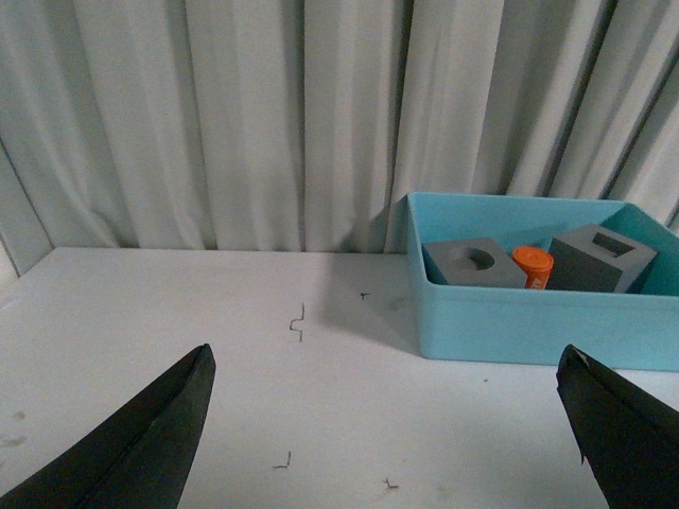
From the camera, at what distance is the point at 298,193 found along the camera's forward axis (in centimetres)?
60.2

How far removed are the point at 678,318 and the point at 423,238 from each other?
311 mm

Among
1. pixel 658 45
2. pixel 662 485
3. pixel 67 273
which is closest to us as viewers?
pixel 662 485

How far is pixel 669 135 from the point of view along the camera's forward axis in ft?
1.770

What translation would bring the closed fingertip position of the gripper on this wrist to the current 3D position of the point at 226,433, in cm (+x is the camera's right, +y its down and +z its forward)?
(-11.2, 13.6, 28.4)

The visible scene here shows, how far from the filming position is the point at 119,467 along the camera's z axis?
0.065m

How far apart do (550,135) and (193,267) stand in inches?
20.61

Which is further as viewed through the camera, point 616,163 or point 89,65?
point 616,163

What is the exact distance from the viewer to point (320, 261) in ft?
2.076

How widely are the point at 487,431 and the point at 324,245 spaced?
1.158 feet

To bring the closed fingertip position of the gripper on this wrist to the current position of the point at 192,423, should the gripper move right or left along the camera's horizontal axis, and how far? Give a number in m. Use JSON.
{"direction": "left", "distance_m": 0.039}

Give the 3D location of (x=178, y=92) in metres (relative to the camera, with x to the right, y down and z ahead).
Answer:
(-0.200, -0.210, 0.525)

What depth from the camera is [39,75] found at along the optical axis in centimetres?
50.9

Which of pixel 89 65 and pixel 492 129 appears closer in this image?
pixel 89 65

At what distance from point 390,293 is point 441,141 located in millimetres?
210

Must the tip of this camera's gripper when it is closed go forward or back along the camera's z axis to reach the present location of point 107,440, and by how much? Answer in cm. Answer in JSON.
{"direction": "back", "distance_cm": 3.3}

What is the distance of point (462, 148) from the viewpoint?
22.04 inches

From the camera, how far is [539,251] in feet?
1.690

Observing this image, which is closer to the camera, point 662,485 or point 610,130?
point 662,485

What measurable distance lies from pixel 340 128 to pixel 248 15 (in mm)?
162

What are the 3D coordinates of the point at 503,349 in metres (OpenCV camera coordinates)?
(0.172, 0.093, 0.442)

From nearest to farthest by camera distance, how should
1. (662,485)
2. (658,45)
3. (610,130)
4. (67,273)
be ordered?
(662,485) < (658,45) < (610,130) < (67,273)

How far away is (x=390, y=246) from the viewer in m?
0.646

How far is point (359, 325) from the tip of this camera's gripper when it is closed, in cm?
41.8

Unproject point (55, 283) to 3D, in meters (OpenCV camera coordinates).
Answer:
(-0.386, 0.031, 0.571)

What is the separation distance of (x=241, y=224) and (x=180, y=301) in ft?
0.483

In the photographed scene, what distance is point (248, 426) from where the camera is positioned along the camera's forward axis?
15.41 inches
